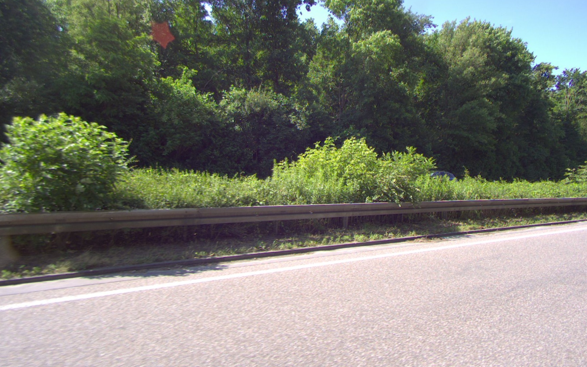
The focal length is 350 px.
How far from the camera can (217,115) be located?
2401 centimetres

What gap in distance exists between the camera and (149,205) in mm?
6085

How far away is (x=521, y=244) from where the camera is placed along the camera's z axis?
316 inches

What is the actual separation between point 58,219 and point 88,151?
1179 mm

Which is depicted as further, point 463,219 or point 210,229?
point 463,219

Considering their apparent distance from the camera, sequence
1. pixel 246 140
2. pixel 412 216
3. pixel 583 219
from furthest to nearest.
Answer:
pixel 246 140 → pixel 583 219 → pixel 412 216

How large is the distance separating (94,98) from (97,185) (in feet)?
66.5

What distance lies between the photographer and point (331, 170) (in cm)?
947

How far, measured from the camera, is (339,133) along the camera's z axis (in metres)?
29.9

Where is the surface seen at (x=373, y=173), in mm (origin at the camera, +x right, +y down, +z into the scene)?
(2190, -253, 9575)

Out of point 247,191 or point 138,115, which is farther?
point 138,115

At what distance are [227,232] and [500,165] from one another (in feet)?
149

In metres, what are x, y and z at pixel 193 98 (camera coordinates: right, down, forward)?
(-6.59, -5.41, 22.64)

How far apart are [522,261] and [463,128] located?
113 feet

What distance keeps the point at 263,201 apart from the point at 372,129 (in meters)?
26.3

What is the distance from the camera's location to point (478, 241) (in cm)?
836

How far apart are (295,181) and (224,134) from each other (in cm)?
1679

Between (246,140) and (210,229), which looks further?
(246,140)

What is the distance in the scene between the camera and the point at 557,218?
43.2 ft

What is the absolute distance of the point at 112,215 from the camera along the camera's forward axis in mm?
5634

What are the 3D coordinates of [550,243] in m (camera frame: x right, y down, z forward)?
(5.94, 1.33, 8.21)

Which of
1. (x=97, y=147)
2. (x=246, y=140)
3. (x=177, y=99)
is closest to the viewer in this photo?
(x=97, y=147)

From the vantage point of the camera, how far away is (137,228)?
5.97m
